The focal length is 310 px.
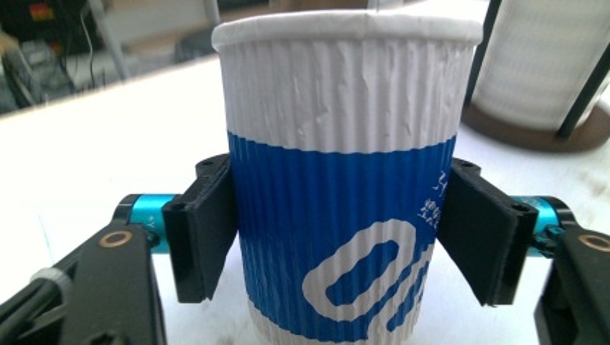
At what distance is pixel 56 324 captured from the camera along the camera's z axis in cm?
5.4

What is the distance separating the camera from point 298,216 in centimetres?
6.9

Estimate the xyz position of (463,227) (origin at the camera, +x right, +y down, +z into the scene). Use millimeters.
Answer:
(40, 14, 77)

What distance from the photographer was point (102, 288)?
0.166 feet

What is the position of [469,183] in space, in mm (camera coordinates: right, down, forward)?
(41, 3, 78)

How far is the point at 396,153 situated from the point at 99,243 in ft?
0.203

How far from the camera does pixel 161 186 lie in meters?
0.188

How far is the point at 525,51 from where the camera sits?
188mm

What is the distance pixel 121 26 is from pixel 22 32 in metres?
1.094

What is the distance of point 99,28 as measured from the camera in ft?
4.631

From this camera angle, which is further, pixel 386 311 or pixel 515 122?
pixel 515 122

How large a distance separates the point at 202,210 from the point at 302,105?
0.033 meters

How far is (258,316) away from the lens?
0.092 meters

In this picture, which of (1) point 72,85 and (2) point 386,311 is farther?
(1) point 72,85

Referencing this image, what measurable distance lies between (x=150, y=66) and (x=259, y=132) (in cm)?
221.7

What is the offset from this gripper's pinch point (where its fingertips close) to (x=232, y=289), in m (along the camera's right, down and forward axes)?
(-0.042, 0.045, 0.022)

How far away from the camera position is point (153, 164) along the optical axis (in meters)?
0.204

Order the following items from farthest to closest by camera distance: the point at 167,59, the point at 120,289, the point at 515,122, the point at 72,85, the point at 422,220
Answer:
1. the point at 167,59
2. the point at 72,85
3. the point at 515,122
4. the point at 422,220
5. the point at 120,289

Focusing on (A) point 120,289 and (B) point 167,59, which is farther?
(B) point 167,59

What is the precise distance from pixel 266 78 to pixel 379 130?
0.081ft

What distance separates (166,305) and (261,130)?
0.328 ft

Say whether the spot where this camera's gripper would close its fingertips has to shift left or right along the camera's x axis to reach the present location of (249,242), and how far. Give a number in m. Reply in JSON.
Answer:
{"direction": "left", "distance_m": 0.025}

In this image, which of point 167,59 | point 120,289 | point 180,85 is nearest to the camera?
point 120,289

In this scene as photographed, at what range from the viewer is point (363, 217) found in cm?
6.7

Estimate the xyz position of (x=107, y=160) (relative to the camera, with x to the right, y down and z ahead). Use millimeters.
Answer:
(-133, -7, 209)

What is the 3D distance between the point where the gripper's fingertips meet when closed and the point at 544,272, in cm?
10.2

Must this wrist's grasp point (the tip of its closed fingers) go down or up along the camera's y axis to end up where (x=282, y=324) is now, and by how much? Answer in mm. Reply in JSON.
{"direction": "down", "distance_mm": 35}
